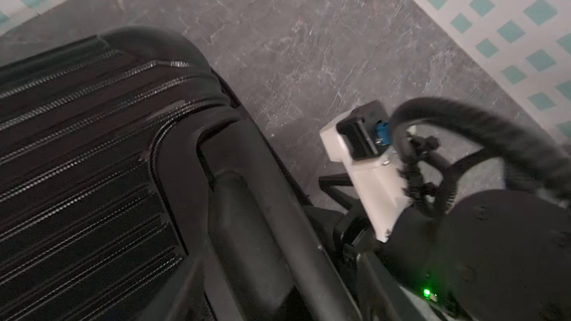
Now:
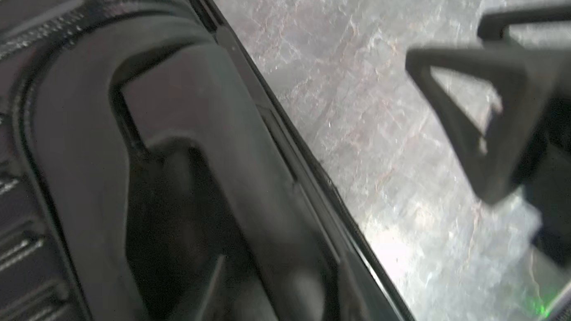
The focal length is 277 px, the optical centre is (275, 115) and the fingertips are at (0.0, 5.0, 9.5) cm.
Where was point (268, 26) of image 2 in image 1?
[280, 93]
